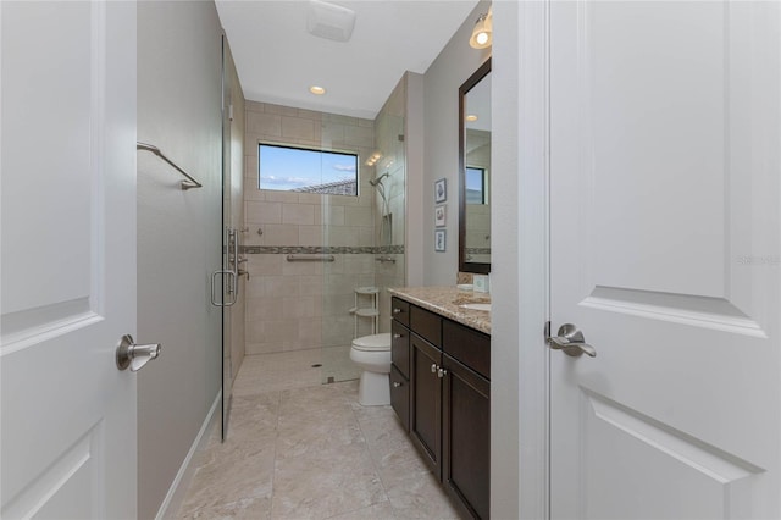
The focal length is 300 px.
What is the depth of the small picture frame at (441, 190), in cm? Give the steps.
Edges: (440, 178), (441, 202)
Real size ≈ 19.3 cm
Apparent size = √((441 - 440)² + (202 - 178)²) = 24 px
Distance from the camera = focal length × real size / apparent size = 300 × 19.3 / 24 = 241.2 cm
